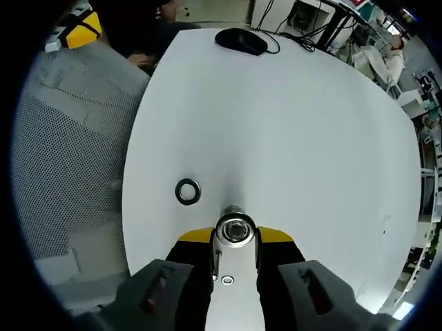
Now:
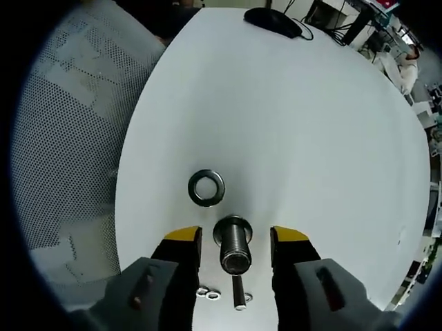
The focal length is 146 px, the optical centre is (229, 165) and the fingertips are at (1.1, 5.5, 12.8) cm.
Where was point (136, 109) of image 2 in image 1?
[133, 129]
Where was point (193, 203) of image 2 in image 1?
[180, 203]
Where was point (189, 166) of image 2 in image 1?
[179, 175]
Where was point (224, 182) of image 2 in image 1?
[201, 187]
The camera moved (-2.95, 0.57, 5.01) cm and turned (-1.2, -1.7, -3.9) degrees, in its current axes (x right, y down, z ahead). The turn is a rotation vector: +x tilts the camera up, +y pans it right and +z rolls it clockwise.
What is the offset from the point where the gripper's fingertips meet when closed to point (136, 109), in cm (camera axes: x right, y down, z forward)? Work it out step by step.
Match in image 1: (133, 129)
Lens distortion: too large to triangulate
Depth ≈ 15.2 cm
Right of the camera ≈ -12.2 cm
Down from the camera ≈ -7.3 cm
Offset = (right, down, depth) − fingertips = (-12.2, -7.3, 15.2) − (1.1, 5.5, 12.8) = (-13.3, -12.8, 2.4) cm
Is that point where the fingertips would close? no
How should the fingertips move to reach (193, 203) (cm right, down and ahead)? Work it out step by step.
Match in image 1: (180, 203)
Lens distortion: too large to triangulate
Depth ≈ 14.1 cm
Right of the camera ≈ -3.6 cm
Down from the camera ≈ 3.9 cm
Offset = (right, down, depth) − fingertips = (-3.6, 3.9, 14.1) − (1.1, 5.5, 12.8) = (-4.7, -1.6, 1.3) cm
Is that point where the fingertips would close? maybe
